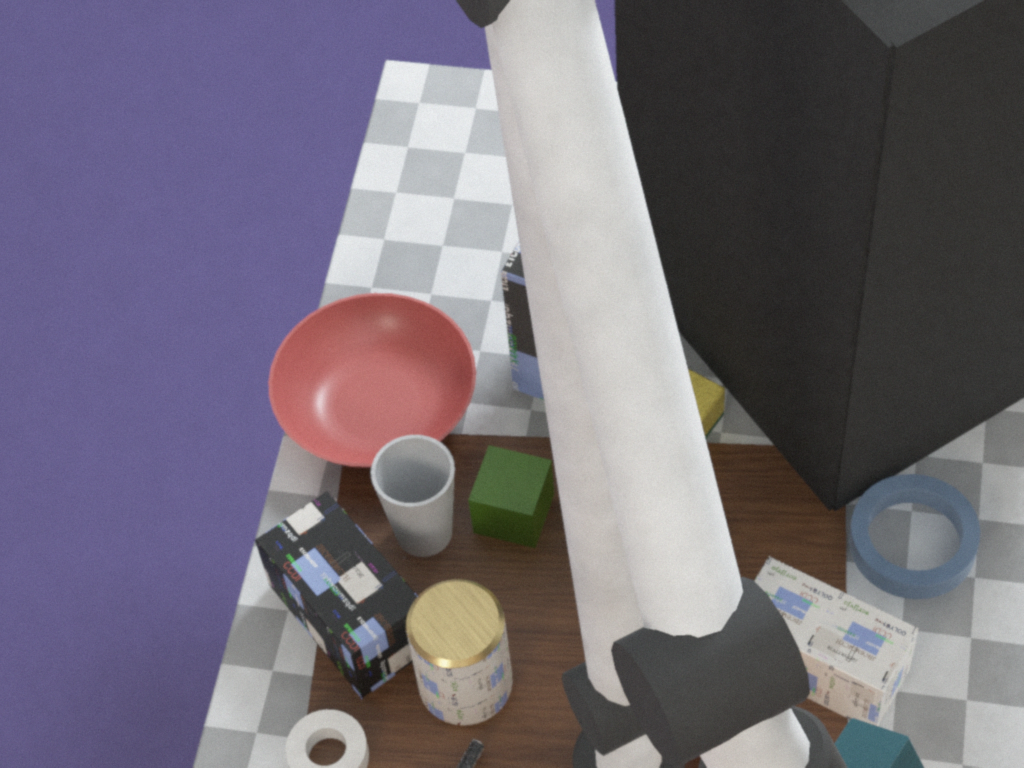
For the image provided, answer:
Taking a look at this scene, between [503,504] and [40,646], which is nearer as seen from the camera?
[503,504]

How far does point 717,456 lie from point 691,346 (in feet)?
0.371

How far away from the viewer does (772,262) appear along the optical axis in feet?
5.341

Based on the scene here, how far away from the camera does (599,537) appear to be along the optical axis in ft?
4.420

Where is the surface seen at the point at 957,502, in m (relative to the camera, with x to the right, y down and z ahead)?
(0.360, 0.096, 1.749)

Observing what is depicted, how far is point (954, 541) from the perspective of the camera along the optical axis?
1.757 meters

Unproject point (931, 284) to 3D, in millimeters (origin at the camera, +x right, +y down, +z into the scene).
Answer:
(305, -72, 1571)

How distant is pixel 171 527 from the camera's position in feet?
8.663

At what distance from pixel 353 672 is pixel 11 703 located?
0.977 m

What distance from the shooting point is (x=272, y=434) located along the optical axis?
270.6 cm

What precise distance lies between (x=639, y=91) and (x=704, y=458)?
0.739m

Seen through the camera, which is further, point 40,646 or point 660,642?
point 40,646

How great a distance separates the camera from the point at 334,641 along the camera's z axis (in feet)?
5.464

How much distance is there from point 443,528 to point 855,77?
56.1 cm

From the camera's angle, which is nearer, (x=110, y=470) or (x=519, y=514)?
(x=519, y=514)

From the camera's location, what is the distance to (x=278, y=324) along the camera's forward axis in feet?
9.183

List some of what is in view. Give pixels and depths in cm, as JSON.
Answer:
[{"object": "box", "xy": [842, 643], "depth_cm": 163.0}]

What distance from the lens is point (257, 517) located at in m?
2.641
